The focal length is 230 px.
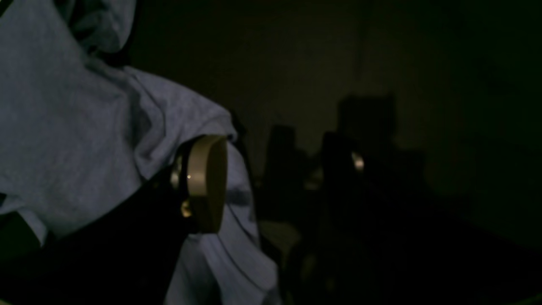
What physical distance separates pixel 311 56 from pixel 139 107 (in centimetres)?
16.2

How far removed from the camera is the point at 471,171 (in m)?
0.157

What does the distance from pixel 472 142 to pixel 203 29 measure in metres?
0.233

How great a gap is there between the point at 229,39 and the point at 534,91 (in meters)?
0.229

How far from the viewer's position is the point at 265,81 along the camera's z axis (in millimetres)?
195

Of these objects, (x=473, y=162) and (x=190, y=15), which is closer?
(x=473, y=162)

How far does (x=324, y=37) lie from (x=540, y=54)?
147 millimetres

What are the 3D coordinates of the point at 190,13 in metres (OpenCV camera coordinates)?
(-0.076, -0.131, 0.216)

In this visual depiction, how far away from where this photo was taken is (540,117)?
5.92 inches

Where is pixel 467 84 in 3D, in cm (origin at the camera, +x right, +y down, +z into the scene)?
(13.8, -4.9, 16.2)

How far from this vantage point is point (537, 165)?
148mm

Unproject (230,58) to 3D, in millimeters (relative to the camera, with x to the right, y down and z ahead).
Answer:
(-36, -83, 203)

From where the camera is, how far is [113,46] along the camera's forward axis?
0.751ft

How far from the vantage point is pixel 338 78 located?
18.2 cm

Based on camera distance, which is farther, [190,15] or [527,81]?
[190,15]

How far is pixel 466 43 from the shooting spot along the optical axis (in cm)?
16.5

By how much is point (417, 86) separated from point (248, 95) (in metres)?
0.129

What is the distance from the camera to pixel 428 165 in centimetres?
16.3

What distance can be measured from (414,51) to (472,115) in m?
0.061

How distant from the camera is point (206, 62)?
8.19 inches
